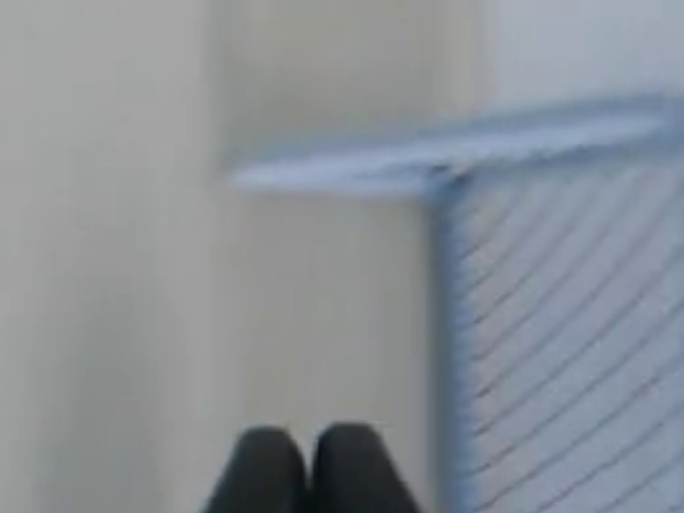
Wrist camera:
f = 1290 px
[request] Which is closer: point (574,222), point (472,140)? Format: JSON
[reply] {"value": "point (472,140)"}
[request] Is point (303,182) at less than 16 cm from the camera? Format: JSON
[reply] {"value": false}
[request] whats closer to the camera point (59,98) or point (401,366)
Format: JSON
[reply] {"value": "point (59,98)"}
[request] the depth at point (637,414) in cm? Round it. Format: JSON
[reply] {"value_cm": 30}
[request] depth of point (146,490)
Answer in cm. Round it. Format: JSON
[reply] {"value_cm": 27}
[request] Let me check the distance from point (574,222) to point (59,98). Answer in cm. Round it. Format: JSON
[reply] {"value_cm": 12}
